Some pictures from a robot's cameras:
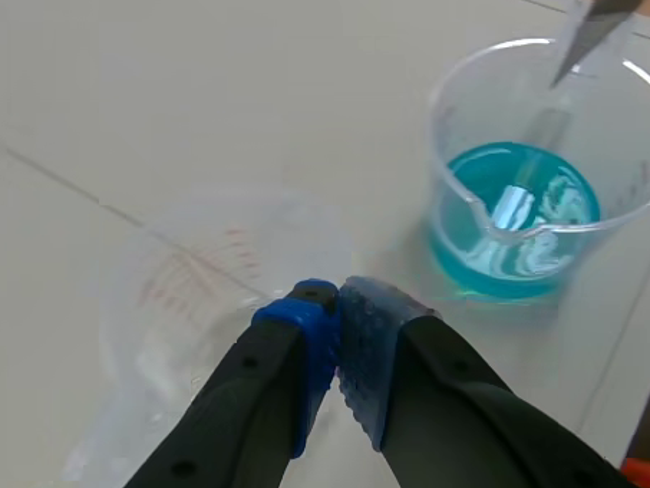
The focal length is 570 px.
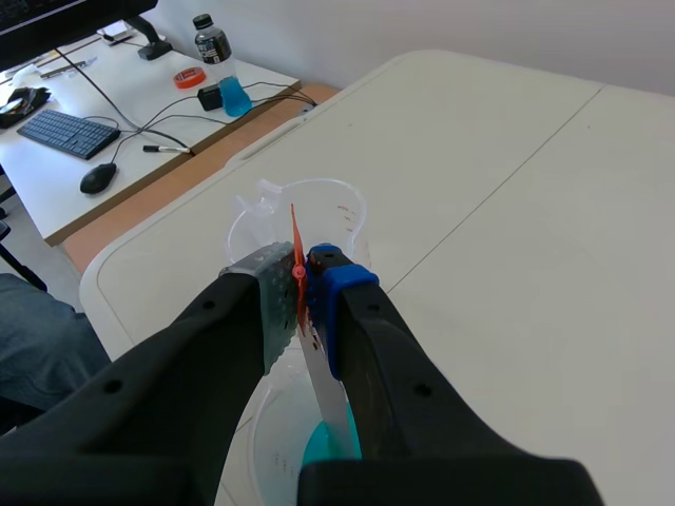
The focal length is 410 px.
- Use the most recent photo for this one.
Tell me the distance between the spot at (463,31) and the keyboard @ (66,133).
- Around 1062 mm
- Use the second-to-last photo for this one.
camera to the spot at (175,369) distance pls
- Around 270 mm
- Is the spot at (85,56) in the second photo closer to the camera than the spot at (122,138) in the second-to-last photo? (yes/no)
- No
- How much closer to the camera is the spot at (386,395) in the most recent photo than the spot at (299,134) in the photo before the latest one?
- 269 mm
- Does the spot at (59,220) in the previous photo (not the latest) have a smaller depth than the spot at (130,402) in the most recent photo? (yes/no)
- No
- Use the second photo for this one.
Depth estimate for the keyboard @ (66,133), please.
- Around 1125 mm
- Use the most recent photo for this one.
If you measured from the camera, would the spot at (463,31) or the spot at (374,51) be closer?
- The spot at (463,31)
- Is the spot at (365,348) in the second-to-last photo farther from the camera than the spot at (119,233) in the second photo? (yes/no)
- No
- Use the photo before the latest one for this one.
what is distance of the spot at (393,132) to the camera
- Around 331 mm
